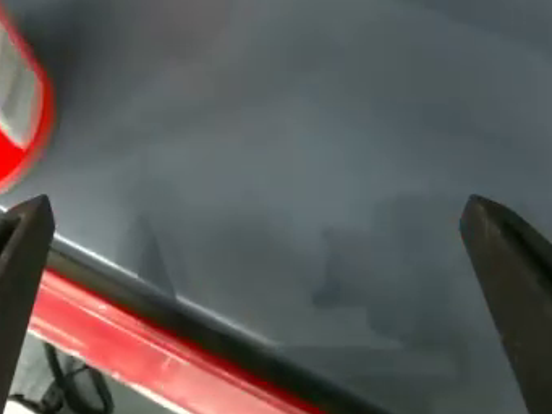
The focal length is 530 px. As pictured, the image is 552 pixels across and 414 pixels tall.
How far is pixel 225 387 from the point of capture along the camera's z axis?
158mm

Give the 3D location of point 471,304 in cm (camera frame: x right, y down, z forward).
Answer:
(5.9, 3.0, 16.8)

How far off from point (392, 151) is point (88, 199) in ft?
0.336

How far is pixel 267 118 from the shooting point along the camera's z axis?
0.612ft

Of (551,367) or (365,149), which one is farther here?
(365,149)

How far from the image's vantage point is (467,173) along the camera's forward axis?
0.607 feet

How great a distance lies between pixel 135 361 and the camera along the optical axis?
0.166 metres

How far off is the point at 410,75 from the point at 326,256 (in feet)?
0.245

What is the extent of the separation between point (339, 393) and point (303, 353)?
0.015 m

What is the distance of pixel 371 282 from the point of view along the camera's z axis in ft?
0.552

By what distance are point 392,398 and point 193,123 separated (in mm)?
108

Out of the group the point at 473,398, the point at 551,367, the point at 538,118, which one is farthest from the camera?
the point at 538,118

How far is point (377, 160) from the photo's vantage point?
0.184 meters

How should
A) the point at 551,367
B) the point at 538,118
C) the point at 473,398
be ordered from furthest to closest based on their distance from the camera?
the point at 538,118 → the point at 473,398 → the point at 551,367

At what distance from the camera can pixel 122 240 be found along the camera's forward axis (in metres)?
0.166

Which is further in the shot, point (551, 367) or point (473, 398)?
point (473, 398)

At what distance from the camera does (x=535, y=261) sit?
0.355ft

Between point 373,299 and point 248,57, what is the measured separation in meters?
0.096

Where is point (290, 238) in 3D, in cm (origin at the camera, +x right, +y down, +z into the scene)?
(0.4, 1.0, 17.1)

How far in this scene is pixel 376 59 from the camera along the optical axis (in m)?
0.199

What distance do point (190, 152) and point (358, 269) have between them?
0.220 feet

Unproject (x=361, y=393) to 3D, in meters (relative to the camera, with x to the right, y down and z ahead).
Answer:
(0.025, 0.054, 0.156)
